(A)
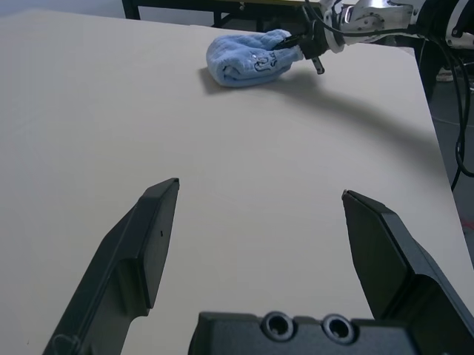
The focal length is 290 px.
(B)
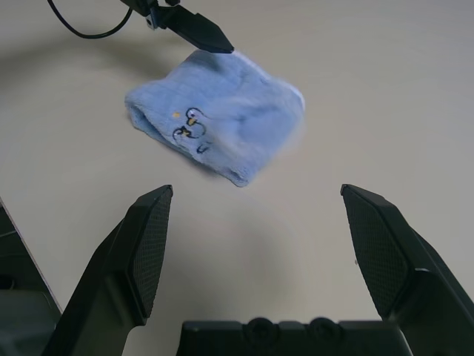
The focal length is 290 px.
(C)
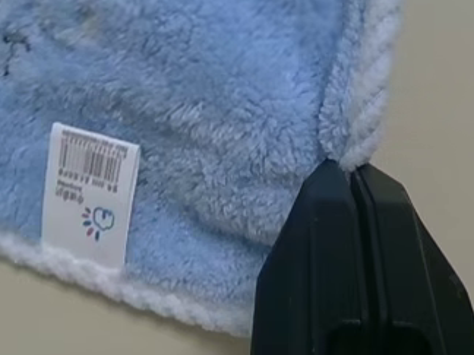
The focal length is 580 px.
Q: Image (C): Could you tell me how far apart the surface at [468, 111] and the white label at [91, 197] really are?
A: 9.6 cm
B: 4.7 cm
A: A: 9.6 cm
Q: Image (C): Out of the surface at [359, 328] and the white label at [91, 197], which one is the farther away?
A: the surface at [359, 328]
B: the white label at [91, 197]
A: B: the white label at [91, 197]
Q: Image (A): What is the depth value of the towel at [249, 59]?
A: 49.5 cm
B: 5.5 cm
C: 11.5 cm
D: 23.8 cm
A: A: 49.5 cm
